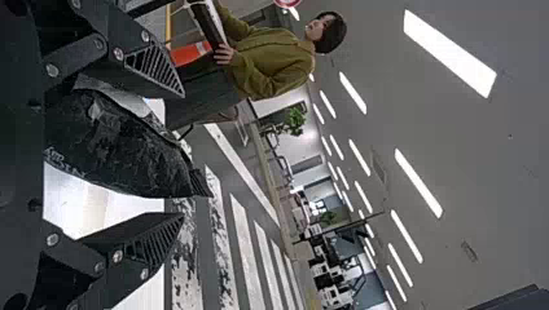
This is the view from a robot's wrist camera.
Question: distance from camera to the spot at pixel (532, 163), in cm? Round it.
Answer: 216 cm

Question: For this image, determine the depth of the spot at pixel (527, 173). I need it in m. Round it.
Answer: 2.25 m

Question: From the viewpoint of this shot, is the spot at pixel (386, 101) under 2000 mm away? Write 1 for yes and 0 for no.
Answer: 0

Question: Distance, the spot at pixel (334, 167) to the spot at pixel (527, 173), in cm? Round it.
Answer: 571 cm

